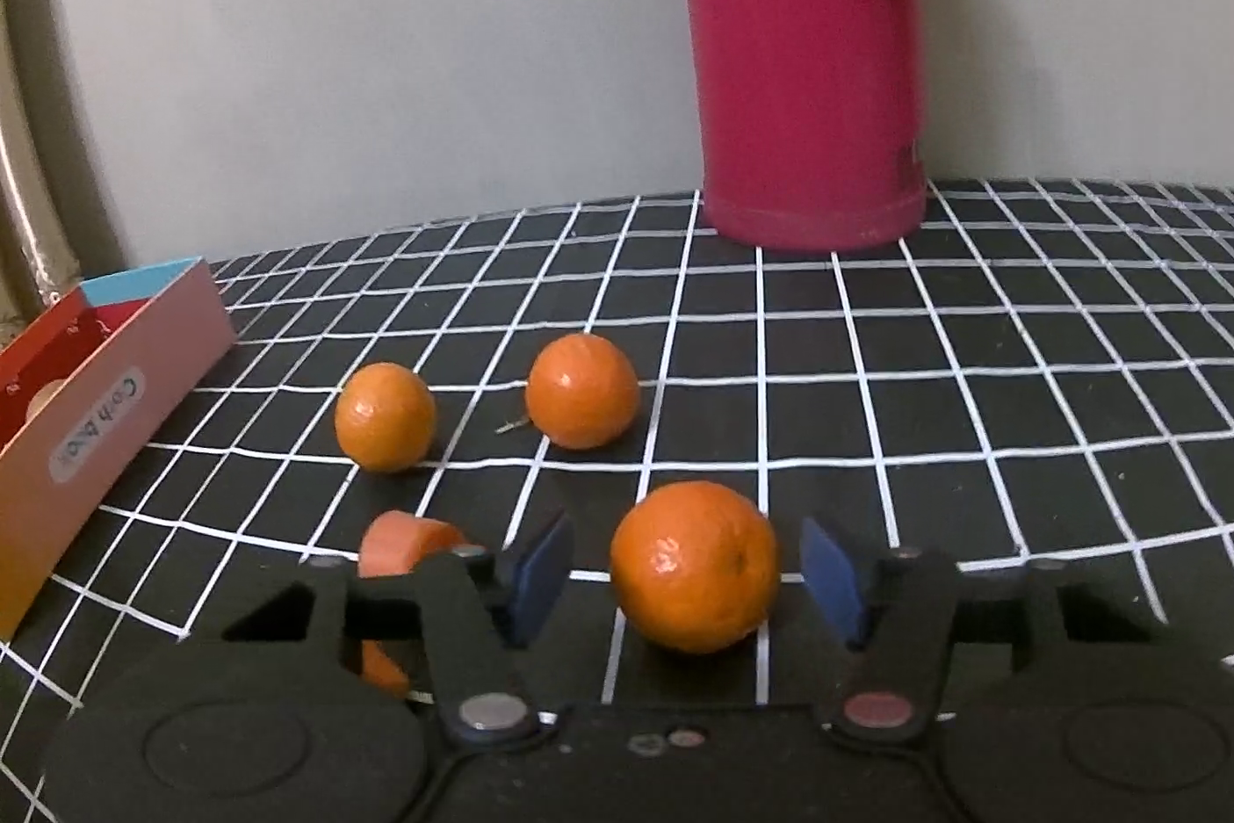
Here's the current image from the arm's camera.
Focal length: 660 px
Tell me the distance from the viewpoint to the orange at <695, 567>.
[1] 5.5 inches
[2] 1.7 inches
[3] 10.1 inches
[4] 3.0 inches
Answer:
1
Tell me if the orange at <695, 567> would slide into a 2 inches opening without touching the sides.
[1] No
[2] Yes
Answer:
2
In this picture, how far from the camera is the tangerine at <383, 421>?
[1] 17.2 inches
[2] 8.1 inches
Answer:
2
